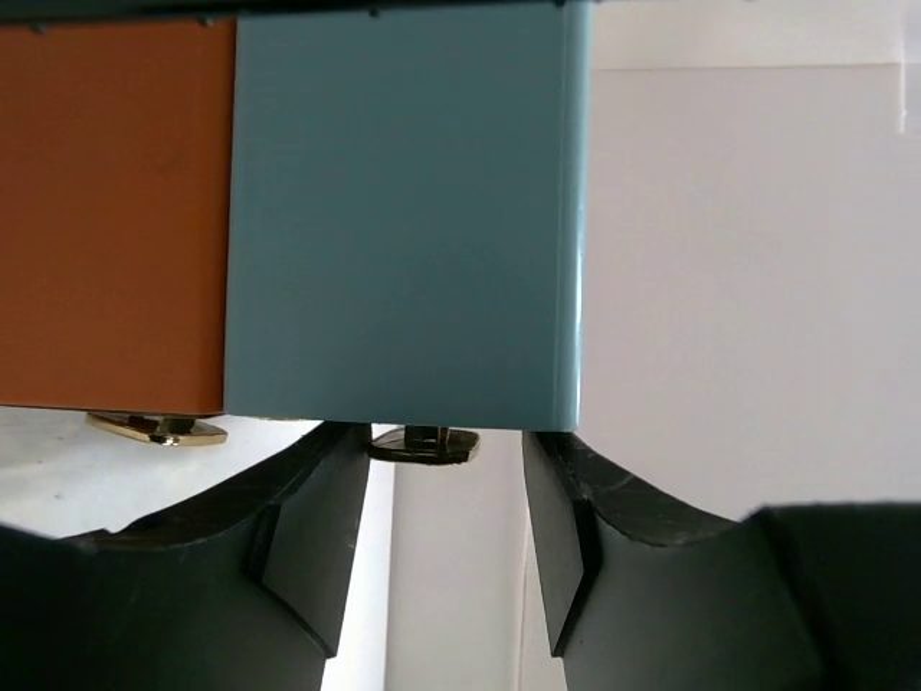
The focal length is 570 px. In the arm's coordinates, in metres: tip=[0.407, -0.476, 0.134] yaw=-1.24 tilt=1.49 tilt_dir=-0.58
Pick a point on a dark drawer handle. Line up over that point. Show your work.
Dark drawer handle: pixel (420, 442)
Where the gripper would land: (49, 403)
Gap right in the picture: about -0.022 m (as if seen from straight overhead; perspective puts the point's pixel right of the landing spot)
Gap up in the picture: about 0.001 m
Picture right, in the arm's axes = (cos(yaw), sin(yaw)) = (cos(-1.24), sin(-1.24)) = (0.325, -0.946)
Picture up, in the arm's axes = (-sin(yaw), cos(yaw)) = (0.946, 0.325)
Move = gap right * picture right + gap up * picture up = -0.022 * (0.325, -0.946) + 0.001 * (0.946, 0.325) = (-0.006, 0.021) m
Goal = tip + move = (0.407, -0.476) + (-0.006, 0.021) = (0.401, -0.455) m
Distance to move = sqrt((-0.006)^2 + 0.021^2) = 0.022 m
Already lined up (within 0.02 m)? 0.022 >= 0.02, so no
